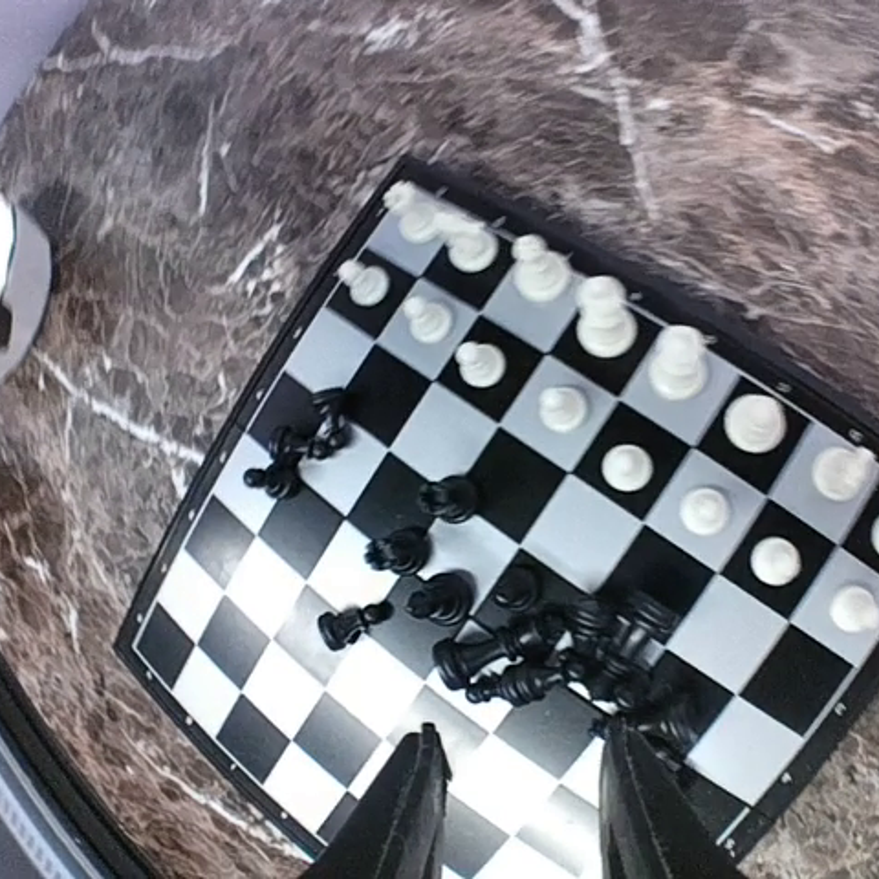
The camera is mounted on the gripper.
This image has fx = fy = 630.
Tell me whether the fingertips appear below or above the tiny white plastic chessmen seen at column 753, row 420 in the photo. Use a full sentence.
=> The fingertips appear below the tiny white plastic chessmen seen at column 753, row 420 in the photo.
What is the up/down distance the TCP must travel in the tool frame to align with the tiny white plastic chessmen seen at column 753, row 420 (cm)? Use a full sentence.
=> The tool-frame vertical offset from the gripper line to the tiny white plastic chessmen seen at column 753, row 420 comes out to 0.7 cm up.
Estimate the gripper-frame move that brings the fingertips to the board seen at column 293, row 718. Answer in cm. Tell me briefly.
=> Move 9.5 cm left, 11.9 cm down and 9.9 cm forward.
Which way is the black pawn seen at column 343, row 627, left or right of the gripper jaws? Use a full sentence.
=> The black pawn seen at column 343, row 627 lies to the gripper's left.
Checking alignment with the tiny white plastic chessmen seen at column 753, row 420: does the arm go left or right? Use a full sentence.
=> Relative to my fingers, the tiny white plastic chessmen seen at column 753, row 420 is on my right.
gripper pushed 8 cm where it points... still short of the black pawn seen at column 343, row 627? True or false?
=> true
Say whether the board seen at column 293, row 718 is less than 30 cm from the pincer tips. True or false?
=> true
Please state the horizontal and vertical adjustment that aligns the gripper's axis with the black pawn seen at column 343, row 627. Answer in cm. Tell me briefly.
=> Move 6.7 cm left and 7.3 cm down.
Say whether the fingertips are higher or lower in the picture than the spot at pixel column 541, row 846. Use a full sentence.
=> In the picture, the fingertips appear higher than the spot at pixel column 541, row 846.
